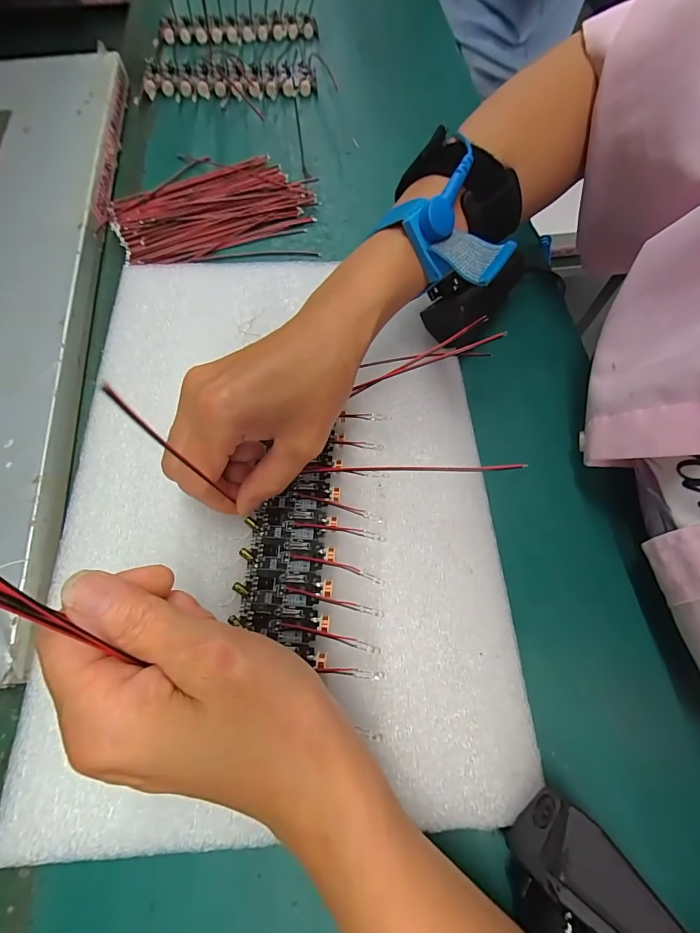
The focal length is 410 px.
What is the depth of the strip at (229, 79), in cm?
38.4
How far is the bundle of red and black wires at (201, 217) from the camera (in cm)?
31.8
